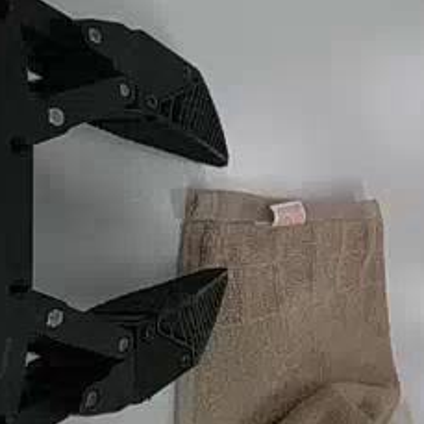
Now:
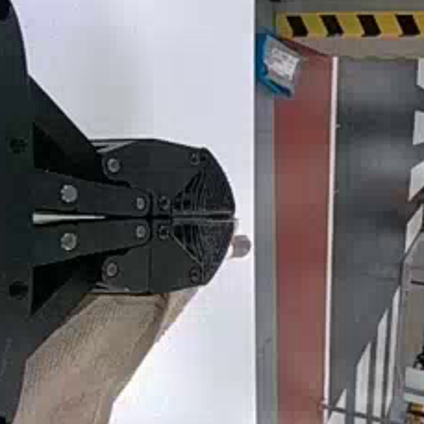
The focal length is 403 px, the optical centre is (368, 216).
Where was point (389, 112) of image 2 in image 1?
out of view
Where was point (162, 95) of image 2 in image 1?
out of view
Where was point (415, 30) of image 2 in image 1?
out of view
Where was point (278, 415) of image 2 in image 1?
hidden
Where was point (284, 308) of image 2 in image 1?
hidden
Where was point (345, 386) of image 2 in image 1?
out of view
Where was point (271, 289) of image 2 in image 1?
hidden
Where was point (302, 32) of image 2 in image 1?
out of view
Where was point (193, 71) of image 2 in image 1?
out of view
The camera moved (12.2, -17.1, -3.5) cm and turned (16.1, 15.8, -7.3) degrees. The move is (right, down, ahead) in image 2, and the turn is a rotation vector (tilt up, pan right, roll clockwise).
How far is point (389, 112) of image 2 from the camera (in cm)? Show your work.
In image 1: out of view, so can't triangulate
Estimated depth ~ 480.7 cm
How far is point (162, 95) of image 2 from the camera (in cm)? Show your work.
In image 1: out of view, so can't triangulate
Estimated depth ~ 35.7 cm
